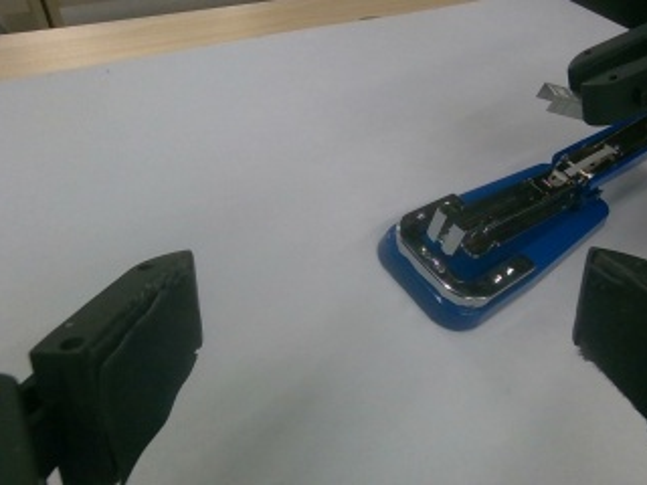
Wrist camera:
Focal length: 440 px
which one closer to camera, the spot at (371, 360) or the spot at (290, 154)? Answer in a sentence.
Comparing how far the spot at (371, 360) and the spot at (290, 154) are from the camera, the nearer is the spot at (371, 360).

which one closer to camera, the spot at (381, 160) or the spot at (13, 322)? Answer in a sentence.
Comparing how far the spot at (381, 160) and the spot at (13, 322) are from the camera, the nearer is the spot at (13, 322).

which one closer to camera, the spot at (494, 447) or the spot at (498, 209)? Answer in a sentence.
Comparing how far the spot at (494, 447) and the spot at (498, 209) are from the camera, the nearer is the spot at (494, 447).

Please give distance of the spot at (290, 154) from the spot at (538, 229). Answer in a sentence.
The spot at (290, 154) and the spot at (538, 229) sit about 13.5cm from each other.

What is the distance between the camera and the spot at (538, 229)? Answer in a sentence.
The z-distance from the camera to the spot at (538, 229) is 20.5cm.

